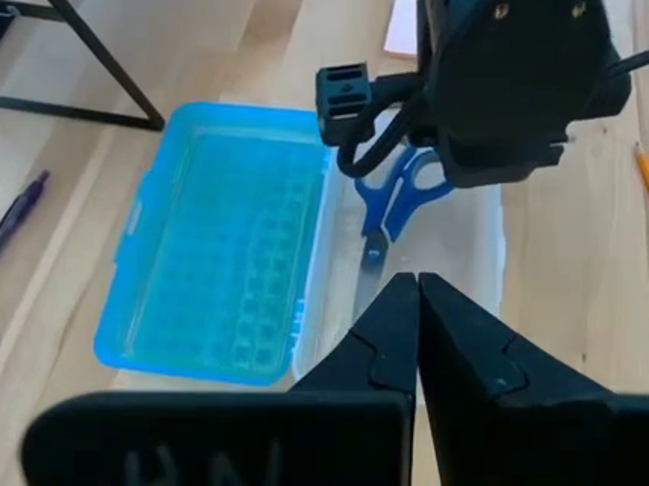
Operator: Across the image, toward the blue-handled scissors, which way does the blue lid need to go? Left or right?
Robot: Right.
Operator: To bring the blue lid over to the blue-handled scissors, does the robot need to move it down or up in the image?
Robot: Up.
